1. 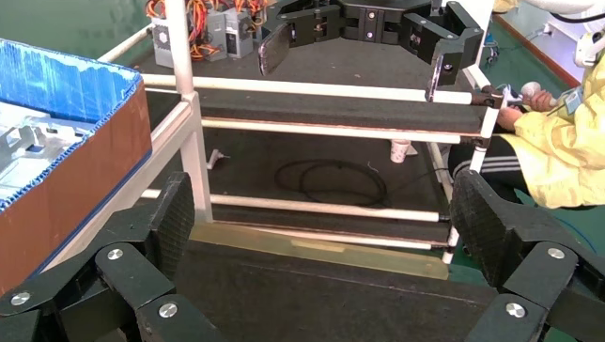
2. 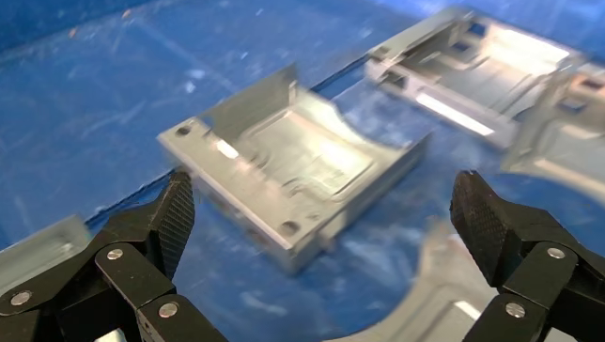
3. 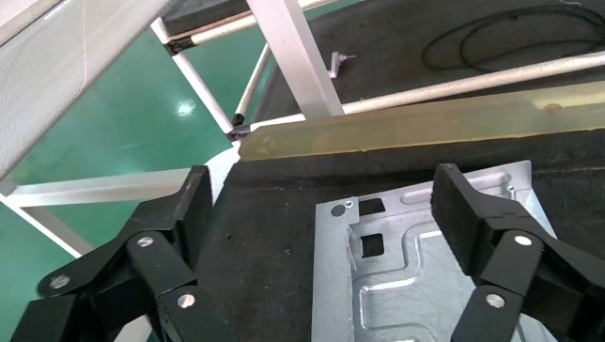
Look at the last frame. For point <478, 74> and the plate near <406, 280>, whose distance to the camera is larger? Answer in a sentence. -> The more distant is point <478, 74>.
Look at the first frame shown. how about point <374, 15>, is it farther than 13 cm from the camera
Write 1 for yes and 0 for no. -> 1
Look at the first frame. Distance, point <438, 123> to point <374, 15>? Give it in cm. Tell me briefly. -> Best guess: 77.7 cm.
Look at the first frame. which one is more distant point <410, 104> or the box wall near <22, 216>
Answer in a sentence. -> It would be point <410, 104>.
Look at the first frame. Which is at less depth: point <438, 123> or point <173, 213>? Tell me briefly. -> point <173, 213>
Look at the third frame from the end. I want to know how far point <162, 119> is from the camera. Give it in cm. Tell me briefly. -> About 54.5 cm.
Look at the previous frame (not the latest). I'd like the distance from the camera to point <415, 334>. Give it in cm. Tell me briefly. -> 17.7 cm from the camera.
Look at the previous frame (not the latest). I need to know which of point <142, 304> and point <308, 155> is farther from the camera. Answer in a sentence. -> Point <308, 155> is further.
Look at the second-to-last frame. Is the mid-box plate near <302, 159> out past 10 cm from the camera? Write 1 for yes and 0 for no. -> 1
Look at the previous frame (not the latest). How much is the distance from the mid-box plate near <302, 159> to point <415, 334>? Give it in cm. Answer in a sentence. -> They're about 12.0 cm apart.
